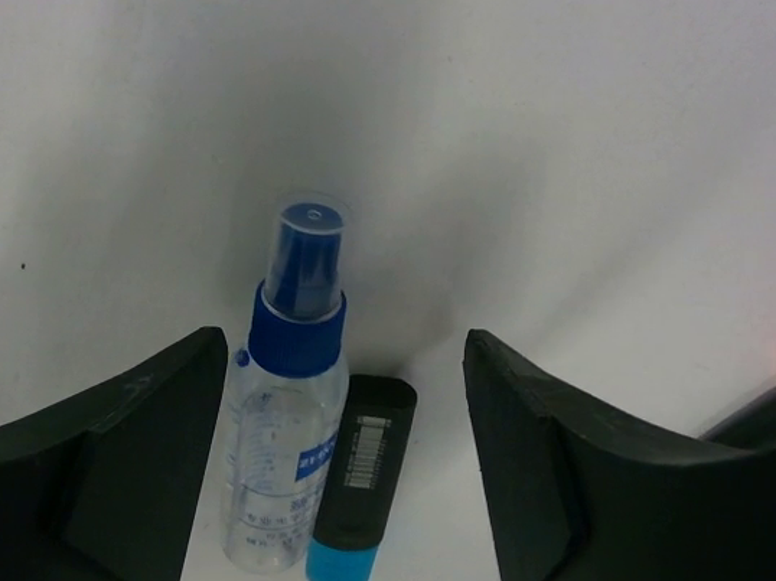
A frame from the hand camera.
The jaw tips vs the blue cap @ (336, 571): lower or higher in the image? higher
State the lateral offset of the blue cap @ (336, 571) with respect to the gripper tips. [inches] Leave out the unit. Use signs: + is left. 0.2
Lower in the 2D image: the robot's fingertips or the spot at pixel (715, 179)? the robot's fingertips
